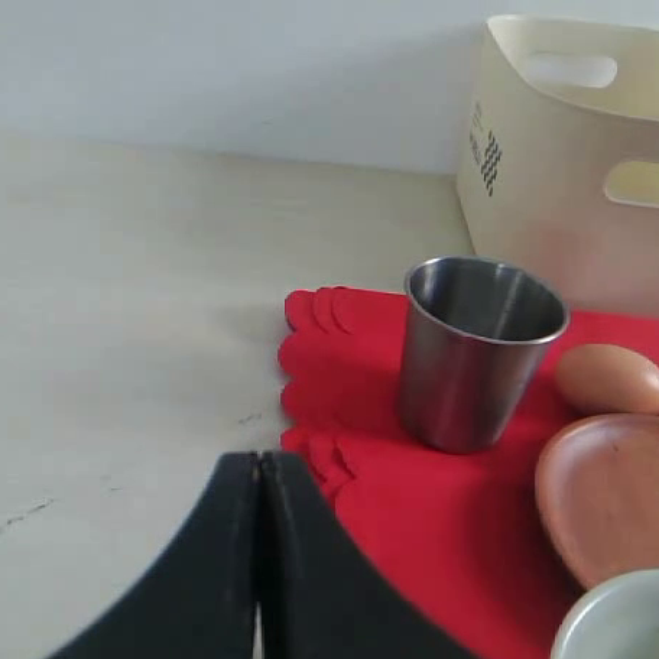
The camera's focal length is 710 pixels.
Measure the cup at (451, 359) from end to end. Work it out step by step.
Actual size ~ 10.1 cm
Opposite edges: (408, 431), (509, 265)
Apparent size = sqrt((509 - 408)**2 + (431 - 265)**2) = 194 px
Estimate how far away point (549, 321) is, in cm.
34.5
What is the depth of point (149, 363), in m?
0.414
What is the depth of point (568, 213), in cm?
44.0
